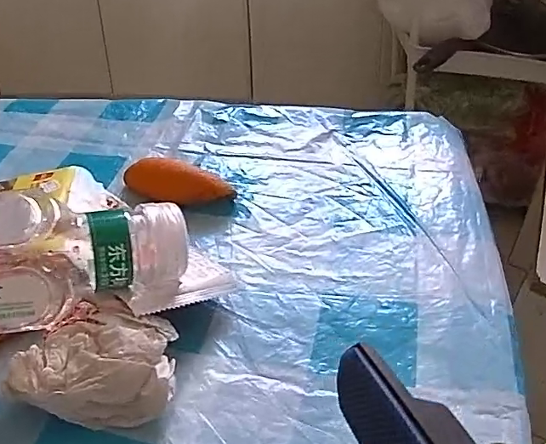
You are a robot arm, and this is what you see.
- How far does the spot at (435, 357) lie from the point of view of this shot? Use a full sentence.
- The distance from the camera to the spot at (435, 357) is 25.9 centimeters.
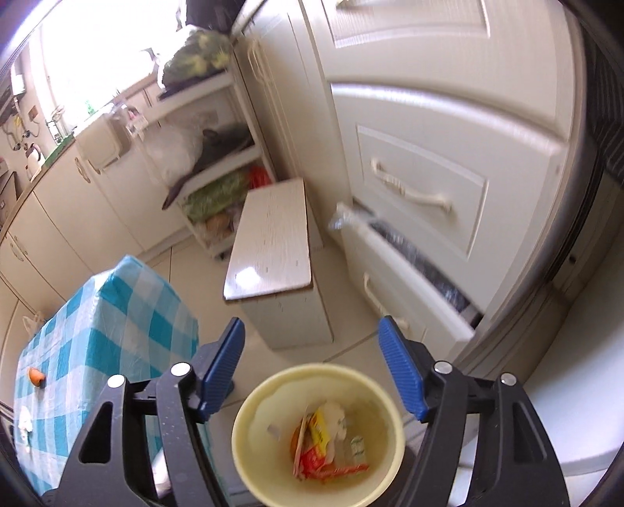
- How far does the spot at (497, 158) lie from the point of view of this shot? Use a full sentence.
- The distance from the camera to the spot at (497, 158) is 13.3 centimeters.
